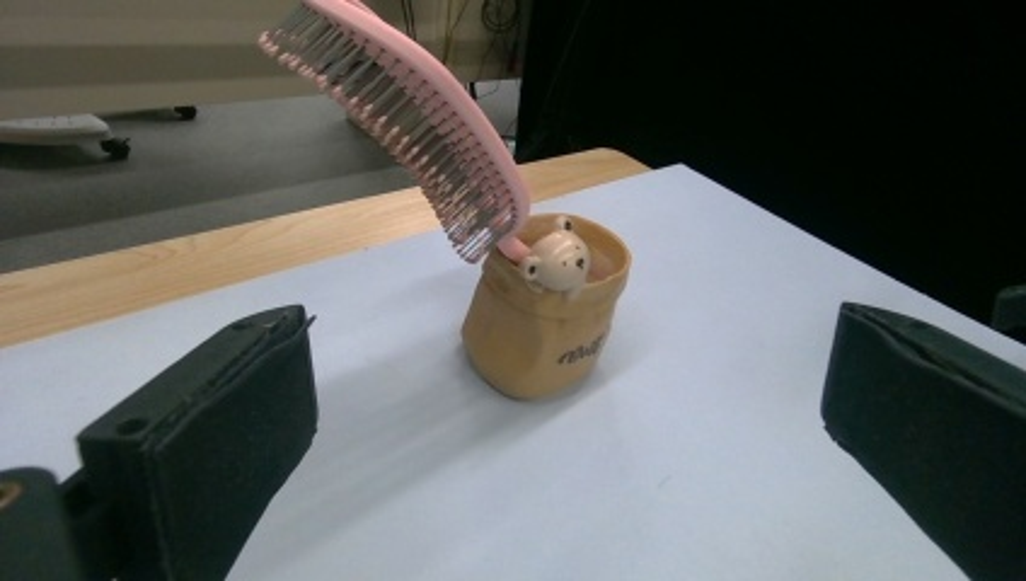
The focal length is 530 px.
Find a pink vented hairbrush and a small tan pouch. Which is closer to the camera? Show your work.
Pink vented hairbrush: at (398, 90), depth: about 16.8 cm
Small tan pouch: at (535, 332), depth: about 26.0 cm
Comparison: 16.8 < 26.0
Closer to the camera: pink vented hairbrush
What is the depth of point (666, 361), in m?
0.337
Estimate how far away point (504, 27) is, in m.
1.601
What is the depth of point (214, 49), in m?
1.161
